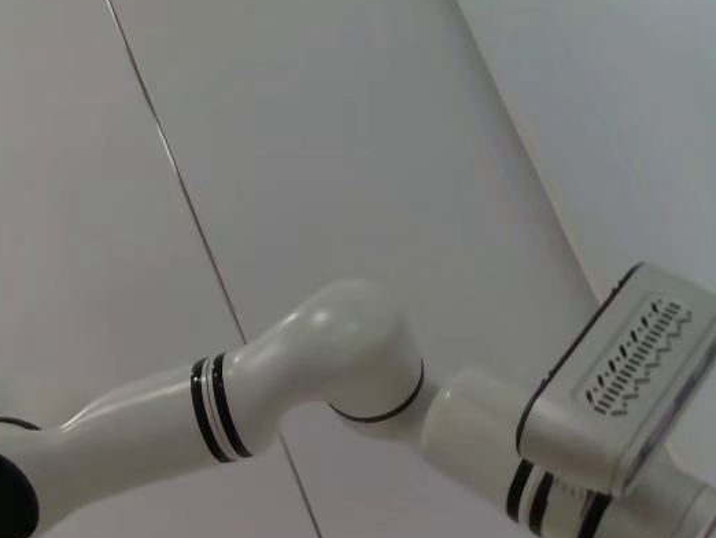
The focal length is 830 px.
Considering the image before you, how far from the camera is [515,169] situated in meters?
0.955

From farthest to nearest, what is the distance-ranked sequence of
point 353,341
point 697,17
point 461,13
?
1. point 461,13
2. point 697,17
3. point 353,341

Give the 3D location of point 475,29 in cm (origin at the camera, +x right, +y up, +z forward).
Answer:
(14.2, 29.1, 102.3)

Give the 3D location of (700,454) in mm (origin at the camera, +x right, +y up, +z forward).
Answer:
(360, -196, 879)

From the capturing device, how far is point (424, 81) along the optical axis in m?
0.964

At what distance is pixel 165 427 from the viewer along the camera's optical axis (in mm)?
440

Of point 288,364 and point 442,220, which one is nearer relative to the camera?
point 288,364

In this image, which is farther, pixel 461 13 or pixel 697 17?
pixel 461 13

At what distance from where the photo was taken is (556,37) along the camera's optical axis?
3.034 ft

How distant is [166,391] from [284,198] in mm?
468

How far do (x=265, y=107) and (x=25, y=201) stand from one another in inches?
10.53

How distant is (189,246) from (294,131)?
0.175 metres

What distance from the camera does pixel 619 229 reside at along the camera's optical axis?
90.6 cm

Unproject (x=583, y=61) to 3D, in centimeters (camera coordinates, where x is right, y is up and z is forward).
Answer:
(23.9, 22.0, 89.6)

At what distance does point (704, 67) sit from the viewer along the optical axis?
30.22 inches

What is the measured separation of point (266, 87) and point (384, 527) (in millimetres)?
484

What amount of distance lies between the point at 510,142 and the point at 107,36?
46.0 cm

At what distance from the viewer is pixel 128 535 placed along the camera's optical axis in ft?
2.473

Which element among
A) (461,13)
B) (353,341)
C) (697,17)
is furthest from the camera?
(461,13)

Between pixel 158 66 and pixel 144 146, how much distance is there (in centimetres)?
9.4

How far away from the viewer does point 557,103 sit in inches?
37.12

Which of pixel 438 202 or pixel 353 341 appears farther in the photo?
pixel 438 202

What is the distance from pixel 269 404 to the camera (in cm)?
44.0
